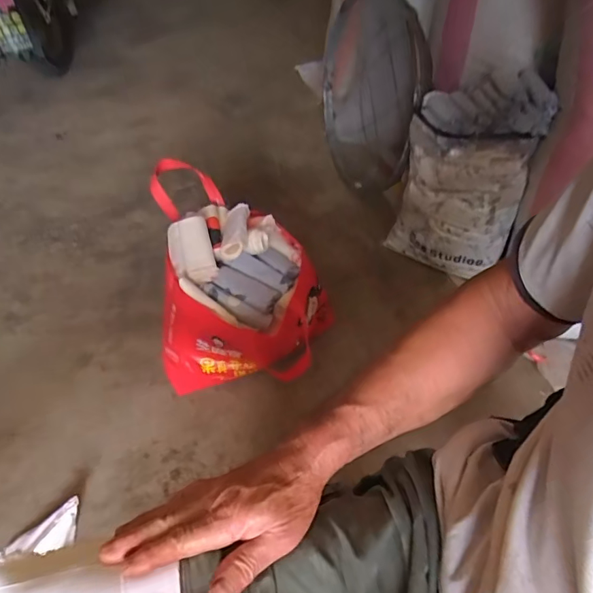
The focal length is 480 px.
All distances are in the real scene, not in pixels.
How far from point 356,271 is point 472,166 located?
352 mm

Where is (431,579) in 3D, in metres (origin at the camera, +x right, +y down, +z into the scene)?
(0.099, 0.208, 0.351)

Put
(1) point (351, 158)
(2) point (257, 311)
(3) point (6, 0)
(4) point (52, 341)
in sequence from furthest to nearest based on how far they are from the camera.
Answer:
1. (3) point (6, 0)
2. (1) point (351, 158)
3. (4) point (52, 341)
4. (2) point (257, 311)

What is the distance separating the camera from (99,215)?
140.6 cm

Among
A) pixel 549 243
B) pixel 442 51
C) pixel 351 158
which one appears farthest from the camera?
pixel 351 158

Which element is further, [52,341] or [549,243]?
[52,341]

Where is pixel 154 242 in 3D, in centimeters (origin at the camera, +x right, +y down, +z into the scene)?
(-40.6, -15.5, 137.4)

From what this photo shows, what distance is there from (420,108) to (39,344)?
0.990 meters

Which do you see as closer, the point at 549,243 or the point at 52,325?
the point at 549,243

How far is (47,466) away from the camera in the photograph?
89.9cm

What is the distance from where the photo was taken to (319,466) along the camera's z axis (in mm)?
387

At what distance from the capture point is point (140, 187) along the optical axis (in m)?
1.447

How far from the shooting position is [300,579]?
359 mm

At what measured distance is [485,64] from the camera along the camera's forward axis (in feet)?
3.172

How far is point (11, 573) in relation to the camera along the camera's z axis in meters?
0.369

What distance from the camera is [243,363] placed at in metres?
0.916

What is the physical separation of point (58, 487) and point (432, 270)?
0.914 metres

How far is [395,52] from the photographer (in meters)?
1.154

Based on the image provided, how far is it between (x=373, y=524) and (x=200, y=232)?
66.0cm

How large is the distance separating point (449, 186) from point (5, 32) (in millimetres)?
1953

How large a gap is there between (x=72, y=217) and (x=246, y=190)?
0.557 m

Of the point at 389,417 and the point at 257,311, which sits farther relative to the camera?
the point at 257,311

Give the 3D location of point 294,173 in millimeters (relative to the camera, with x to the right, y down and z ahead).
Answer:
(-5, -390, 1524)
